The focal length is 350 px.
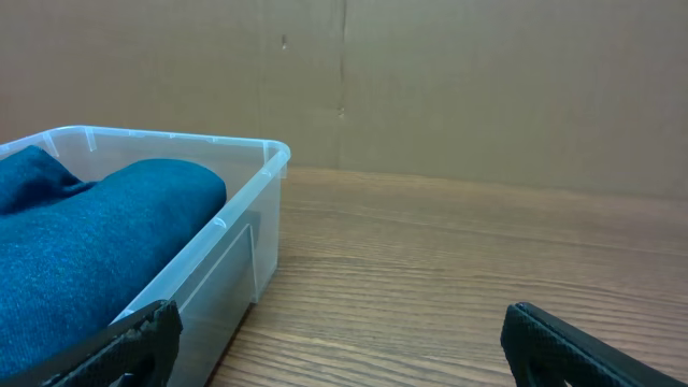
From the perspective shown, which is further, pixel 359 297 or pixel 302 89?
pixel 302 89

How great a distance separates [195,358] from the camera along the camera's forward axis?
231 mm

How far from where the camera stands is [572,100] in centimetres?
54.4

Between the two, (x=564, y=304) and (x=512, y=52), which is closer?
(x=564, y=304)

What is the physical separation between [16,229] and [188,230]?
0.099 meters

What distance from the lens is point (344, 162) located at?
0.648m

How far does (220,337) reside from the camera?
267 mm

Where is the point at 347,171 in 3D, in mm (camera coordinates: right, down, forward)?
(12, -38, 640)

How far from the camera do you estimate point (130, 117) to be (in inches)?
26.67

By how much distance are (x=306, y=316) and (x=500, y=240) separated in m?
0.274

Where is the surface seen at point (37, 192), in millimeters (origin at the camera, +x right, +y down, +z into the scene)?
(-258, 1, 293)

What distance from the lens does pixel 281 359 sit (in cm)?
28.8

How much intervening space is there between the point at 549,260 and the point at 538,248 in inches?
0.97

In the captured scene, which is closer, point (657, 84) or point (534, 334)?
point (534, 334)

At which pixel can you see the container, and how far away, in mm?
(242, 194), 260 mm

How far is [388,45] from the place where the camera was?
0.555 m

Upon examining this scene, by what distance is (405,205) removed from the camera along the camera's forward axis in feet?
1.728

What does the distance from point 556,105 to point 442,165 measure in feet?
0.650
